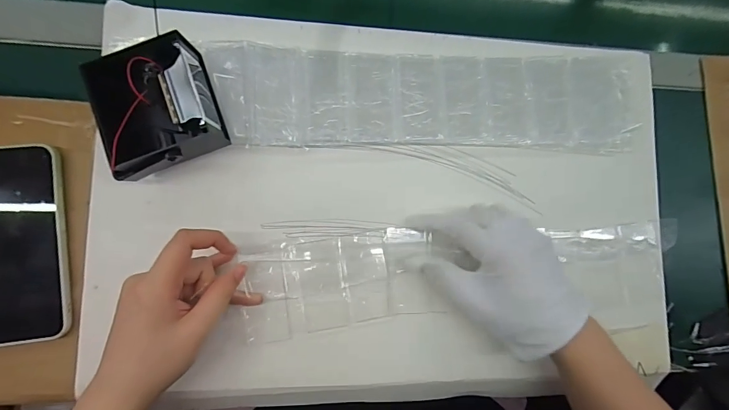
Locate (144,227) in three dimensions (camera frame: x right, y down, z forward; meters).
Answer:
(-0.188, 0.019, 0.309)

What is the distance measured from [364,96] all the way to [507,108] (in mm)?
145

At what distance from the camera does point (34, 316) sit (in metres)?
0.289

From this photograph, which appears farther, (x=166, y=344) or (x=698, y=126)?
(x=698, y=126)

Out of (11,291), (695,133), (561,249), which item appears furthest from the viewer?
(695,133)

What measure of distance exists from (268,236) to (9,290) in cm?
20.6

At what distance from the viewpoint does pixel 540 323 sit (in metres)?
0.288

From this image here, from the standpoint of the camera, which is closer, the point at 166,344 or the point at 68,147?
the point at 166,344

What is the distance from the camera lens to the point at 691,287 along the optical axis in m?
0.388

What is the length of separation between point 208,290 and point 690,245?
18.95 inches

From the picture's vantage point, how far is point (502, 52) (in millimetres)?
372

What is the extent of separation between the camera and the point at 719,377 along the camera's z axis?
21.40 inches

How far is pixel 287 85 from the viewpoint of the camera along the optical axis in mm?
329

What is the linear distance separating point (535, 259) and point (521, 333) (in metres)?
0.062

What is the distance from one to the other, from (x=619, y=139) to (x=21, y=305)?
0.573 m

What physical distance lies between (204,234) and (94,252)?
11.4 cm

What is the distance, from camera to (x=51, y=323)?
286 mm

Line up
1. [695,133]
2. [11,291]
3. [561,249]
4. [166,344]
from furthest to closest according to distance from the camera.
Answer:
1. [695,133]
2. [561,249]
3. [11,291]
4. [166,344]

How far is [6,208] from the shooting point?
286 millimetres

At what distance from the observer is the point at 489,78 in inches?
14.38

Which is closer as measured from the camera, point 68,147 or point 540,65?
point 68,147

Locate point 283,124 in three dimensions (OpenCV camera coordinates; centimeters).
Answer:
(-7.2, -7.1, 32.0)

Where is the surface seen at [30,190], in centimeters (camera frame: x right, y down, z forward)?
(-26.8, -1.2, 29.1)
